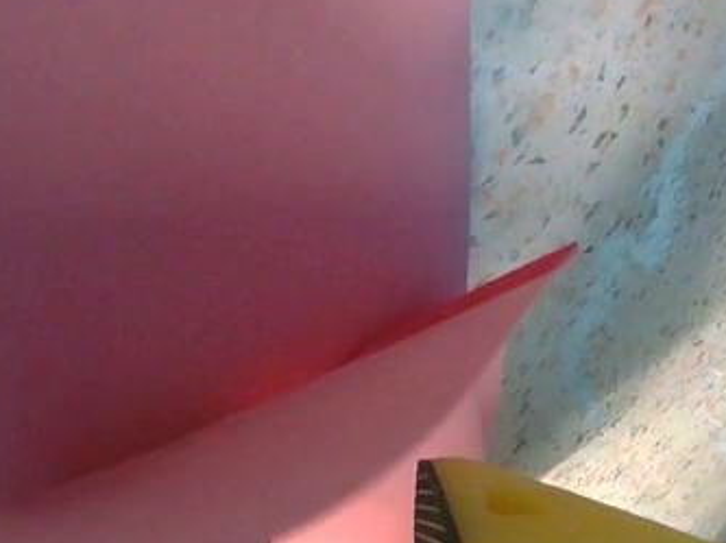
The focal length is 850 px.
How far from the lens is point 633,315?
15.2 centimetres

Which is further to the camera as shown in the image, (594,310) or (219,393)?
(594,310)

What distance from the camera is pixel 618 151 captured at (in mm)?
112

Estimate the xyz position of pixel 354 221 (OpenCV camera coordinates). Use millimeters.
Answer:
(-1, -5, 79)

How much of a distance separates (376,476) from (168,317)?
0.051 metres

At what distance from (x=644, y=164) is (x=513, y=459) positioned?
58mm

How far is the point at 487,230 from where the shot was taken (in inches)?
3.96

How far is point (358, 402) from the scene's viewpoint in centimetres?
9.8

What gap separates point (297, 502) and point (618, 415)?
0.329 ft

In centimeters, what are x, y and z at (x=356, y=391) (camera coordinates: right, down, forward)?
(-0.1, 1.3, 9.7)

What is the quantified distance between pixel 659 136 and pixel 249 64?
0.076 metres

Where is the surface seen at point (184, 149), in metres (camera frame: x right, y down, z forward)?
(-0.013, -0.009, 0.061)

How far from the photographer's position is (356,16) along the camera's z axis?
0.214ft

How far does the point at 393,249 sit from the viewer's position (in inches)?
3.40

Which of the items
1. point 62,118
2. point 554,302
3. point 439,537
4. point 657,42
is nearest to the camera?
point 62,118

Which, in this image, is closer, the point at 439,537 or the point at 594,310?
the point at 439,537

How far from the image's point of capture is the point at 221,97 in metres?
0.061

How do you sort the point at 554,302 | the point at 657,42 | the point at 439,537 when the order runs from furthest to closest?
the point at 554,302 > the point at 657,42 > the point at 439,537

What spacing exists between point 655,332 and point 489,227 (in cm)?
7.9

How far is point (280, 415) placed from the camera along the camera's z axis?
8.8cm

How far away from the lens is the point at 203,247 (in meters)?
0.068

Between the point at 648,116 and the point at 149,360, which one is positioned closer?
the point at 149,360
